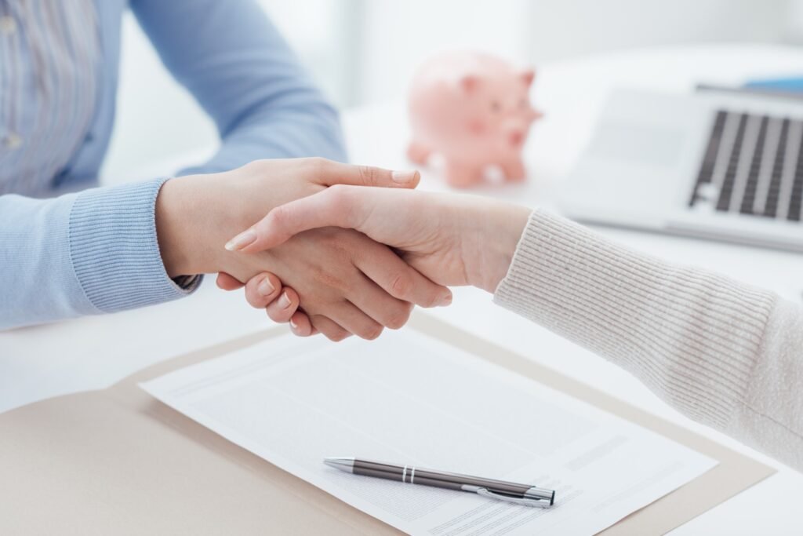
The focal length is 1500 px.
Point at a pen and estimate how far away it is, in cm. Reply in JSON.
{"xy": [447, 480], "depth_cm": 80.6}
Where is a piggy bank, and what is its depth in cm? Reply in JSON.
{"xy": [471, 116], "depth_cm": 115.2}
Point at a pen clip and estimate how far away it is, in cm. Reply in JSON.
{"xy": [507, 497], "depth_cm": 79.9}
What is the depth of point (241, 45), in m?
1.229
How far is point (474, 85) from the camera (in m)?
1.139
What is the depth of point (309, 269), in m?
0.929
